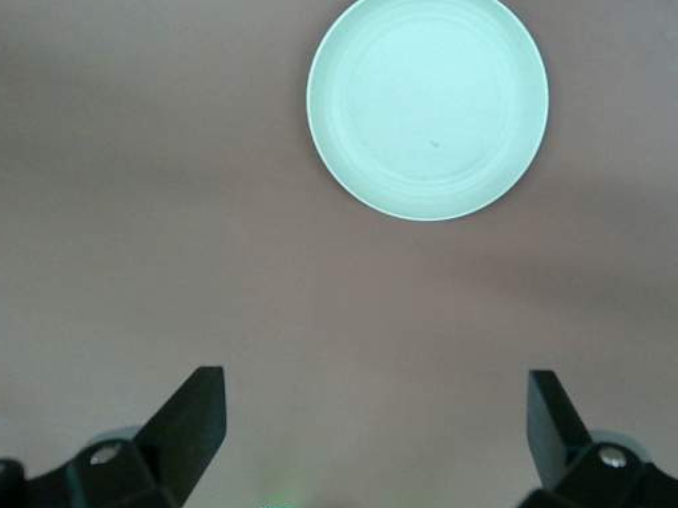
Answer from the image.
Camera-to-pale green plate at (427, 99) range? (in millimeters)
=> 500 mm.
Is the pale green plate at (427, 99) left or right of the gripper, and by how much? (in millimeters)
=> 26 mm right.
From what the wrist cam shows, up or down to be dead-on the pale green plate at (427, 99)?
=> Up.
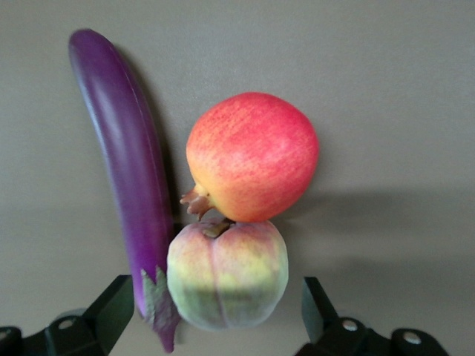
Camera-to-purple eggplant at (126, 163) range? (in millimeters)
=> 187 mm.
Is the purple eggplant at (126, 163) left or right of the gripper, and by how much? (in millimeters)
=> 63 mm left.
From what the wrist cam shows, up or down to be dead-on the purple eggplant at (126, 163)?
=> Up.
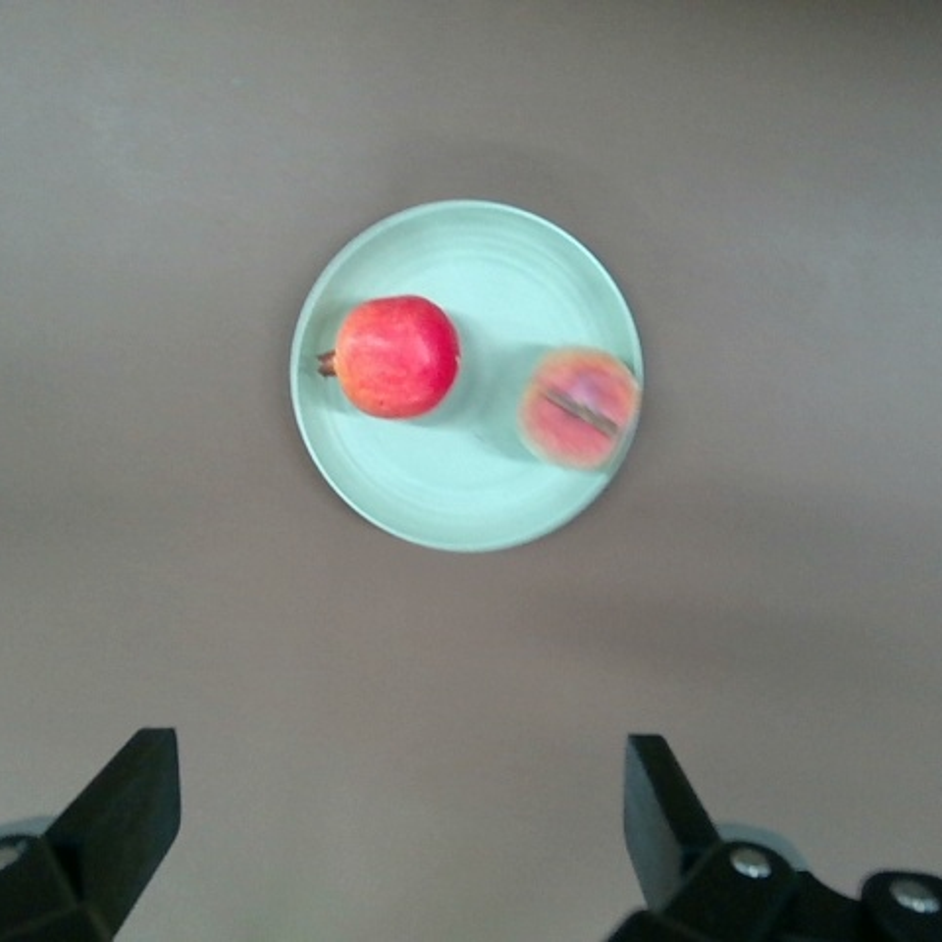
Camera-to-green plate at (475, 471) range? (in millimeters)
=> 525 mm.
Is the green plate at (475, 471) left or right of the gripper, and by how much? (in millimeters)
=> 26 mm right.
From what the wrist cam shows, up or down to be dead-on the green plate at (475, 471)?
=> Up.
